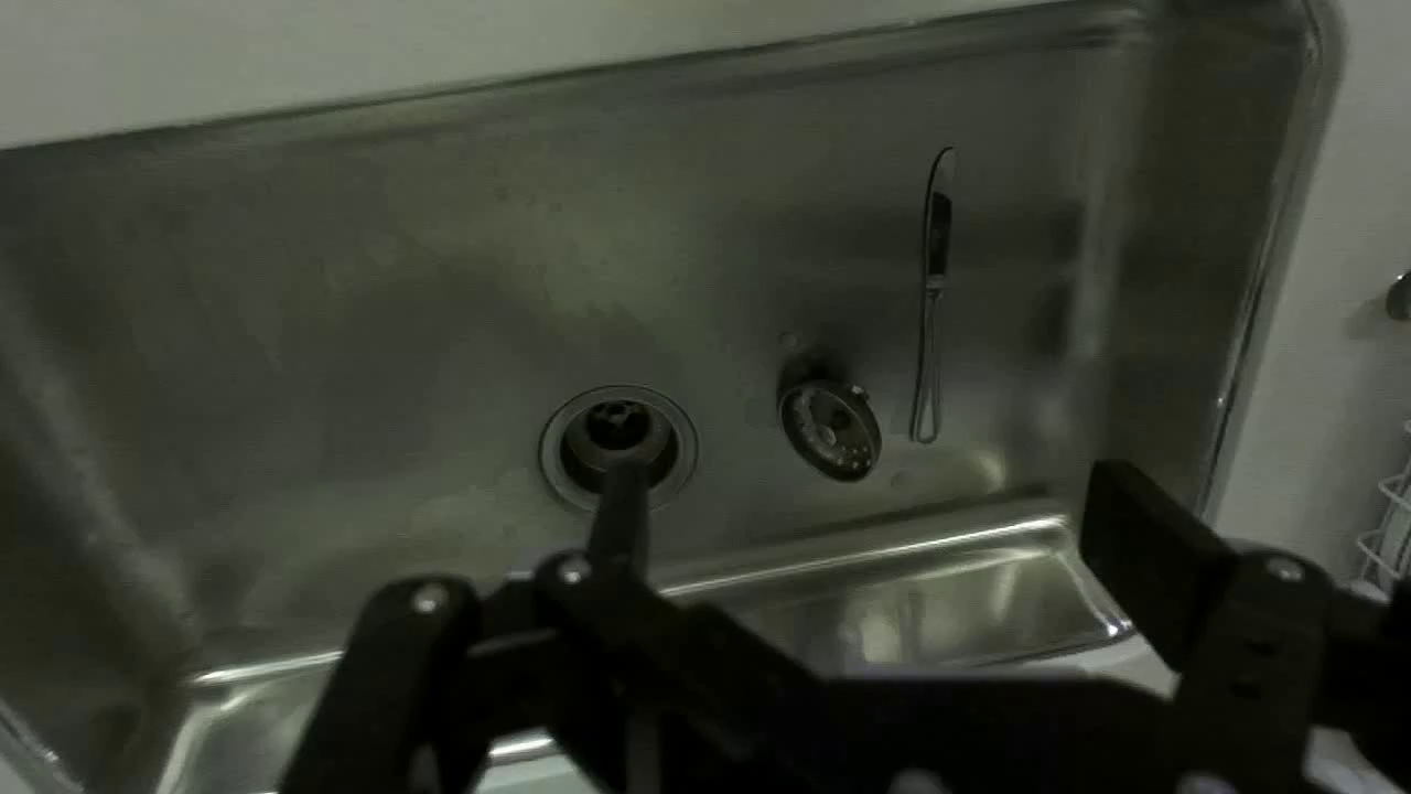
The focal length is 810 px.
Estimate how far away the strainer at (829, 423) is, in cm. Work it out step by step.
Real size ≈ 7.8 cm
Opposite edges: (810, 380), (855, 481)
Size in the image = sqrt((855 - 810)^2 + (481 - 380)^2) = 111 px
Depth = focal length * real size / size in the image = 810 * 7.8 / 111 = 56.9 cm
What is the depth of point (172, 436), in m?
0.545
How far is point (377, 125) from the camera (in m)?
0.447
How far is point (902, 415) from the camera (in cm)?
61.1
